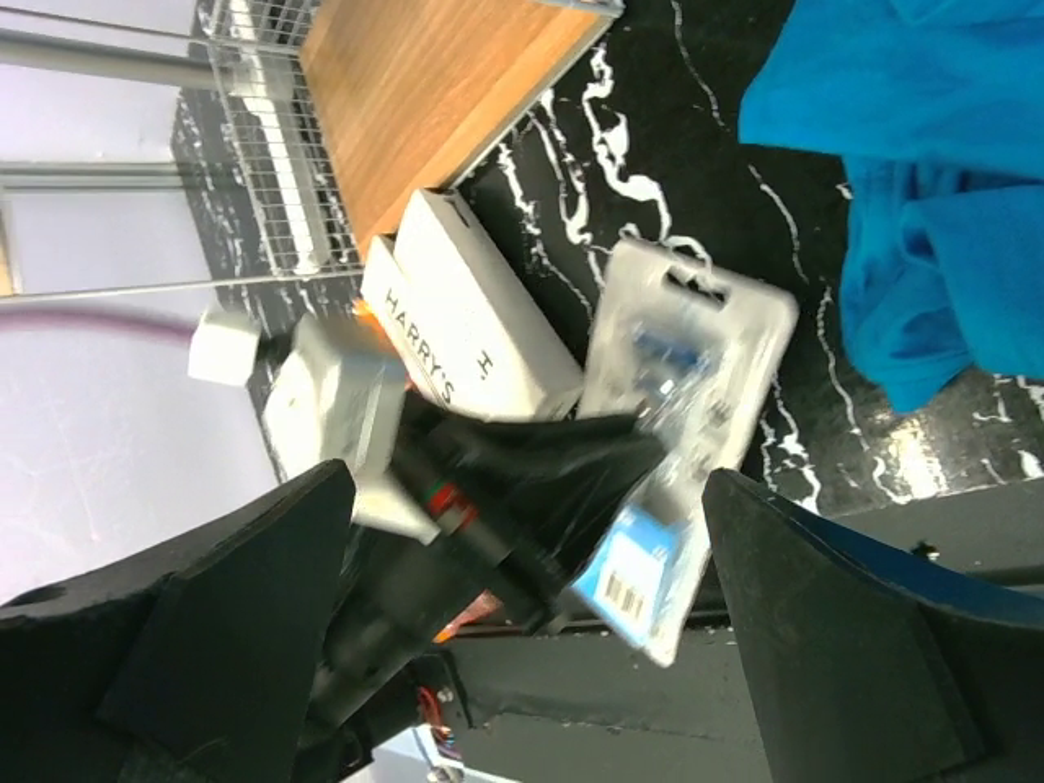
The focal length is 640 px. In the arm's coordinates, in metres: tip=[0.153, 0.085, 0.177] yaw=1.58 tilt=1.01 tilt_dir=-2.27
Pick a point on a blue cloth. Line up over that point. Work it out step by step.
Blue cloth: at (925, 93)
Going straight down, the gripper lands at: (850, 369)
Error right in the image ≈ 0.026 m
Error up in the image ≈ 0.093 m
Image right, in the arm's axes = (cos(yaw), sin(yaw)) = (cos(1.58), sin(1.58)) = (-0.009, 1.000)
Image up, in the arm's axes = (-sin(yaw), cos(yaw)) = (-1.000, -0.009)
Move = error right × image right + error up × image up = 0.026 × (-0.009, 1.000) + 0.093 × (-1.000, -0.009) = (-0.093, 0.025) m
New position = tip + move = (0.153, 0.085) + (-0.093, 0.025) = (0.060, 0.110) m
Distance to move = √((-0.093)² + 0.025²) = 0.096 m
Lined up to begin with (within 0.02 m)? 0.096 ≥ 0.02, so no
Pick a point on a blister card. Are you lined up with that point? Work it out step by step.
Blister card: at (690, 335)
Going straight down, the gripper lands at: (850, 369)
Error right in the image ≈ -0.068 m
Error up in the image ≈ 0.006 m
Image right, in the arm's axes = (cos(yaw), sin(yaw)) = (cos(1.58), sin(1.58)) = (-0.009, 1.000)
Image up, in the arm's axes = (-sin(yaw), cos(yaw)) = (-1.000, -0.009)
Move = error right × image right + error up × image up = -0.068 × (-0.009, 1.000) + 0.006 × (-1.000, -0.009) = (-0.005, -0.068) m
New position = tip + move = (0.153, 0.085) + (-0.005, -0.068) = (0.148, 0.017) m
Distance to move = √((-0.005)² + (-0.068)²) = 0.068 m
Lined up (within 0.02 m)? 0.068 ≥ 0.02, so no
